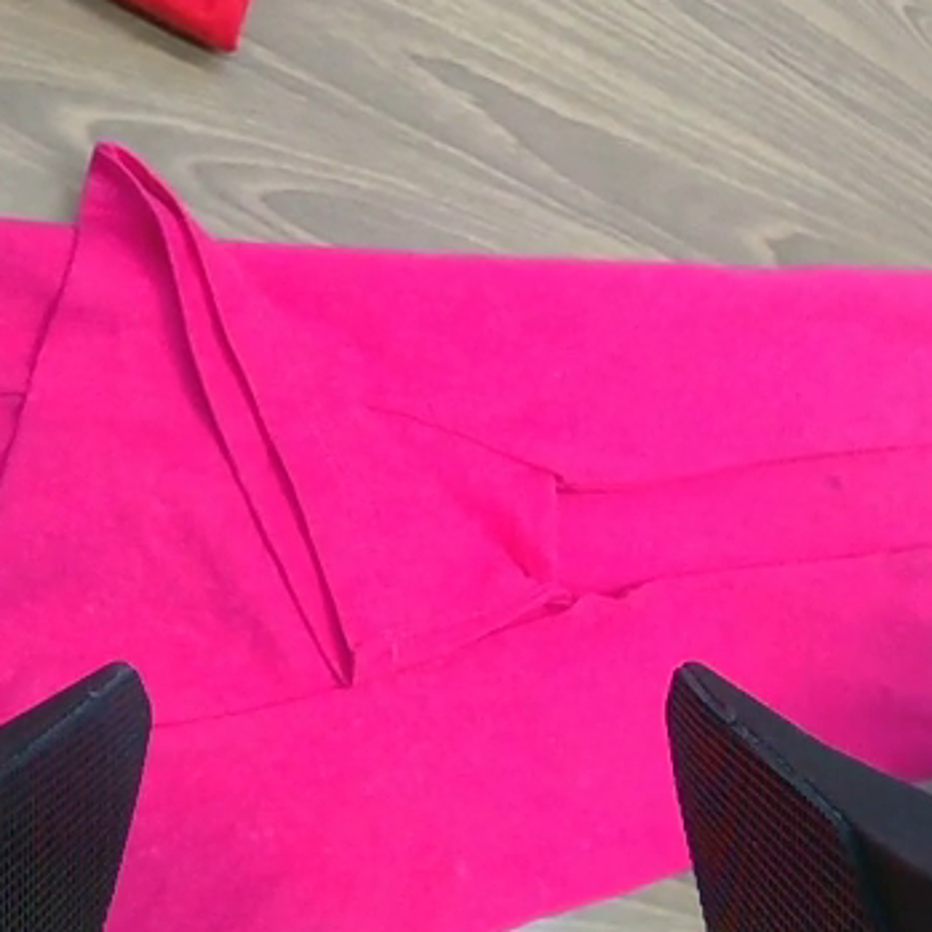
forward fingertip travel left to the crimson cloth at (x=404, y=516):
153 mm
